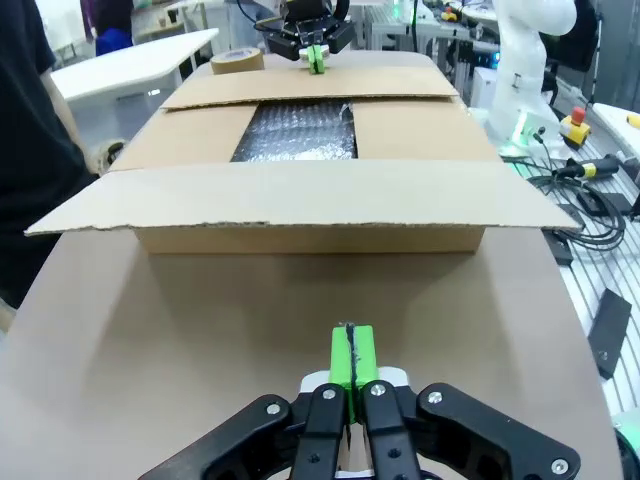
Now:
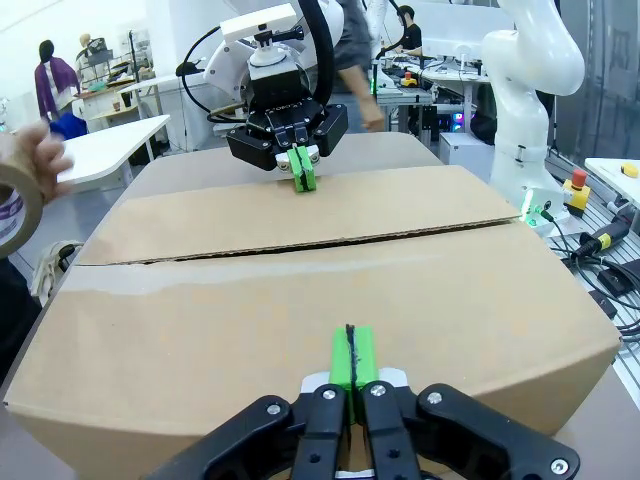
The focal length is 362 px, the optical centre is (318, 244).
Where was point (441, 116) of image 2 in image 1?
[480, 53]
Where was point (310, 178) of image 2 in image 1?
[320, 65]
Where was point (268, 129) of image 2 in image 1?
[296, 34]
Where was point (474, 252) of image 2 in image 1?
[413, 109]
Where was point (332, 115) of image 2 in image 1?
[342, 26]
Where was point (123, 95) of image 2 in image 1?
[169, 12]
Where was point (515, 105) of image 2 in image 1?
[516, 40]
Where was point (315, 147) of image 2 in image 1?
[327, 46]
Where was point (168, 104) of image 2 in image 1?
[214, 21]
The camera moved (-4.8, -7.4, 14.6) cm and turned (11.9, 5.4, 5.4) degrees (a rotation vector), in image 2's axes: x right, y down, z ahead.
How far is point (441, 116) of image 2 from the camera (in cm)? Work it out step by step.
In image 1: (480, 53)
Lens distortion: too large to triangulate
Estimated depth: about 241.4 cm
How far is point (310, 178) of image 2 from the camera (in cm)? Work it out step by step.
In image 1: (320, 65)
Lens distortion: too large to triangulate
Estimated depth: about 30.7 cm
